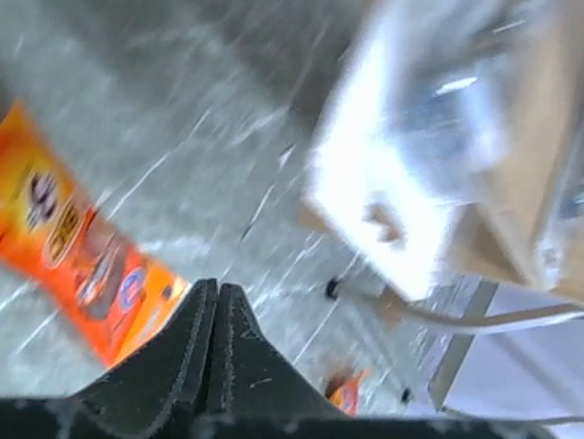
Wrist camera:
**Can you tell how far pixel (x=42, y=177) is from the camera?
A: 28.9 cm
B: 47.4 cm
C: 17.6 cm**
A

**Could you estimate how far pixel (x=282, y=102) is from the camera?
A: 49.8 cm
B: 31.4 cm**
A

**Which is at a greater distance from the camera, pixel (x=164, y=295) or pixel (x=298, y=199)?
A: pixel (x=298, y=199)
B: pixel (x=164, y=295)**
A

